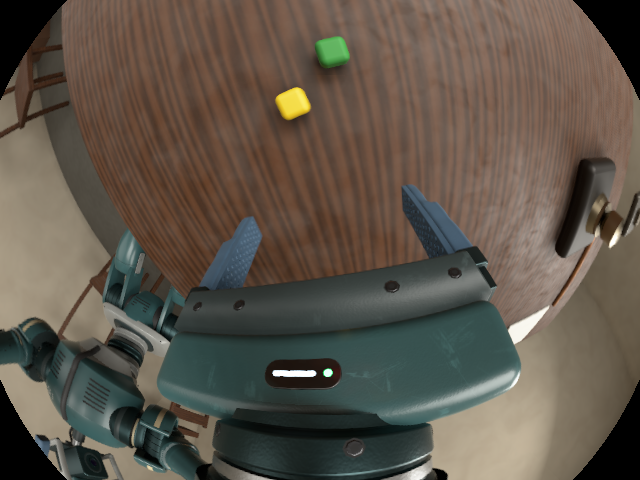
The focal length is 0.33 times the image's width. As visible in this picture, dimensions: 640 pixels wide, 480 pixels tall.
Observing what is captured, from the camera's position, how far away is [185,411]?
1063 millimetres

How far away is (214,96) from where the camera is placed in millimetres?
160

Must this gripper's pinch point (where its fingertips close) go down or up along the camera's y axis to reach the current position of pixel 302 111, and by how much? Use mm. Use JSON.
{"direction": "up", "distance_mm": 88}

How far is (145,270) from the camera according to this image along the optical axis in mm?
1486

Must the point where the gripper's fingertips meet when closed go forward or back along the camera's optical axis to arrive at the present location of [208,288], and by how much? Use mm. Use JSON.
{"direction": "back", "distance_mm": 56}

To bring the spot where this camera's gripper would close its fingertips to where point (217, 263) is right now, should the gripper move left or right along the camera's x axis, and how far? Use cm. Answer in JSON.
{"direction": "left", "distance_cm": 6.5}

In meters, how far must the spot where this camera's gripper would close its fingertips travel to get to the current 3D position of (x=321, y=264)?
0.149

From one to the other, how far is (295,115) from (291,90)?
2.3 centimetres

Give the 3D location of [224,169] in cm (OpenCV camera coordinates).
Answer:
(-10.7, -7.9, 21.0)

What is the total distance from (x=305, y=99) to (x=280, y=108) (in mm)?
23

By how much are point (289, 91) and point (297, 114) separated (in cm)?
2.2

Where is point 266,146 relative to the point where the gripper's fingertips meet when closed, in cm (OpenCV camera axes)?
(-6.0, -7.5, 4.4)

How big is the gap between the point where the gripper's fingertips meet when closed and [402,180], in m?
0.114

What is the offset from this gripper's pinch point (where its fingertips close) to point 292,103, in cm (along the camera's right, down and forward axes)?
(-2.8, -9.4, -0.1)

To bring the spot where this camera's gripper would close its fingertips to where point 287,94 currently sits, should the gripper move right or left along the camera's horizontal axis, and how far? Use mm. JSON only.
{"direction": "left", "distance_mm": 32}

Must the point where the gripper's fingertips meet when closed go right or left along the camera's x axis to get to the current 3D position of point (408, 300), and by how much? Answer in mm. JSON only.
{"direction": "right", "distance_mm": 19}

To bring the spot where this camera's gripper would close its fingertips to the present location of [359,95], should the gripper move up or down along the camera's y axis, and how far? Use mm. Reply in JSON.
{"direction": "up", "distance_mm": 115}

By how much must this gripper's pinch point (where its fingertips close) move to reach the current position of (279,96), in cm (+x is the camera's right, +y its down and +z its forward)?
(-3.9, -10.1, -0.4)

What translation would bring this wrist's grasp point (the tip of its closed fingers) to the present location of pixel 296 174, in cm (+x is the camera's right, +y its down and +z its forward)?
(-3.0, -4.9, 6.3)

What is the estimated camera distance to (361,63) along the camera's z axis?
14.2cm
